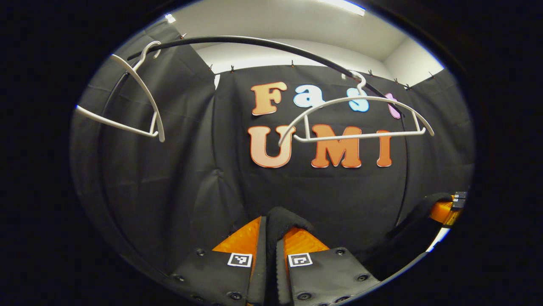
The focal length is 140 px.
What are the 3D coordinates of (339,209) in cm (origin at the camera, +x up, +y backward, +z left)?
(-38.5, -70.2, -42.9)

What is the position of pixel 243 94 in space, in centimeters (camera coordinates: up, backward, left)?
(54.1, -97.0, 21.3)

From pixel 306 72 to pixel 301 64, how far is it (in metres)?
0.149

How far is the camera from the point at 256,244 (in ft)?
0.253

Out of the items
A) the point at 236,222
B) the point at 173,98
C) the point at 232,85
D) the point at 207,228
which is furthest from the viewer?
the point at 232,85

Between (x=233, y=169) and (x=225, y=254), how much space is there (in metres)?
0.887

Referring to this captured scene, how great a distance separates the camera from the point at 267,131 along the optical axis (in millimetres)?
889

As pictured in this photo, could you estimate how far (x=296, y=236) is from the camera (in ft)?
0.293

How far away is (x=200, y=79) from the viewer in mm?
785

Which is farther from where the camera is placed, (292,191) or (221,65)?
(221,65)

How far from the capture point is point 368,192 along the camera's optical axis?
26.58 inches

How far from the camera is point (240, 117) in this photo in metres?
0.960

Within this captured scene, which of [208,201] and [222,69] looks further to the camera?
[222,69]

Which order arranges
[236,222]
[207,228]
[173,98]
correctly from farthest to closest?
1. [236,222]
2. [207,228]
3. [173,98]

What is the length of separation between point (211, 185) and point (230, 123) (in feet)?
1.736

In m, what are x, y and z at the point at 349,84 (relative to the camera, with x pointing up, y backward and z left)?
(0.623, -0.796, -0.617)

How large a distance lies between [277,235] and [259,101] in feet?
3.257

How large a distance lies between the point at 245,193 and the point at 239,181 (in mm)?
102

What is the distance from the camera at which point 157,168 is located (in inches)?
18.43

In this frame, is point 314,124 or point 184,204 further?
point 314,124

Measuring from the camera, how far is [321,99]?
832 mm

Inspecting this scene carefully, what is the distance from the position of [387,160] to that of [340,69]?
0.836 metres

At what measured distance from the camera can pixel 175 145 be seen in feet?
1.994
